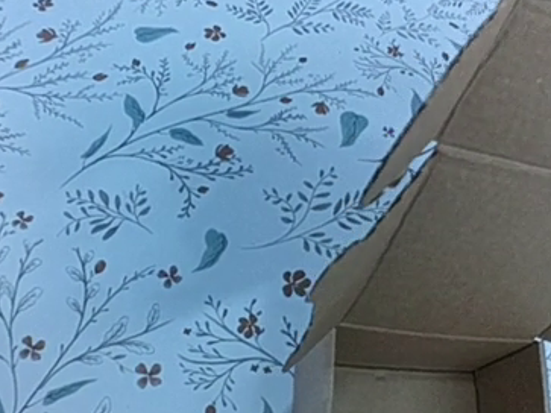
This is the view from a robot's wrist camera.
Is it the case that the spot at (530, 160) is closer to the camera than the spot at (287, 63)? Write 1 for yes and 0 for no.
1
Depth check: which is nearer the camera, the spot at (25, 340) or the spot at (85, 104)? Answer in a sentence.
Pretty sure it's the spot at (25, 340).
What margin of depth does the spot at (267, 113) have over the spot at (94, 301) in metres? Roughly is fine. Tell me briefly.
Estimated 0.08 meters.
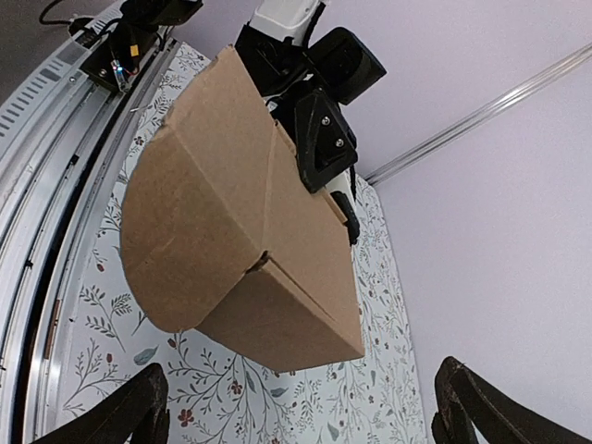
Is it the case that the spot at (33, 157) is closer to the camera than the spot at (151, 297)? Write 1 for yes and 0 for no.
0
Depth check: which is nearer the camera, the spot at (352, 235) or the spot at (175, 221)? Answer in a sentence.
Pretty sure it's the spot at (175, 221).
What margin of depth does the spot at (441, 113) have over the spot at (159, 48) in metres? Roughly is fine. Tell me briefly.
Estimated 0.32 meters.
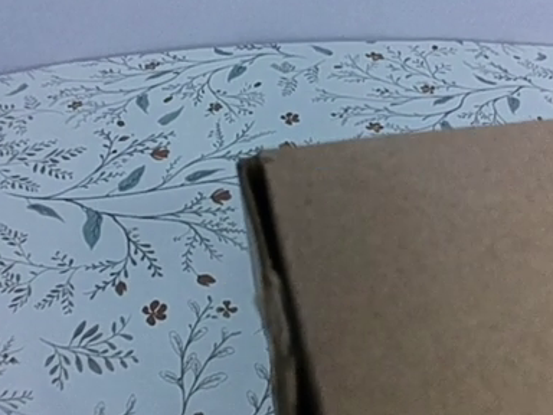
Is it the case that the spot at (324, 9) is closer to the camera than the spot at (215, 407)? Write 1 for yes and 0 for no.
0
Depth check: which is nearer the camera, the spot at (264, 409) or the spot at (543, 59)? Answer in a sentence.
Pretty sure it's the spot at (264, 409).
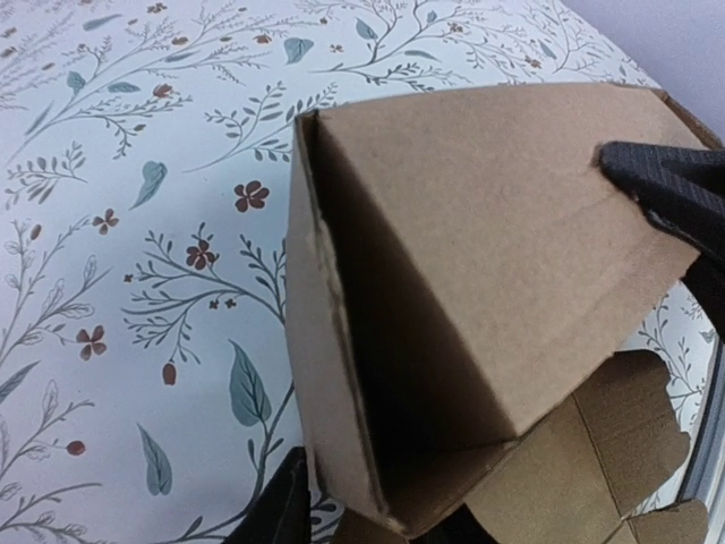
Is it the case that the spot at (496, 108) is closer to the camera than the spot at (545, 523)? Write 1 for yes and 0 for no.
1
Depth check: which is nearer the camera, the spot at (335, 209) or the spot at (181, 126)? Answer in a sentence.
Pretty sure it's the spot at (335, 209).
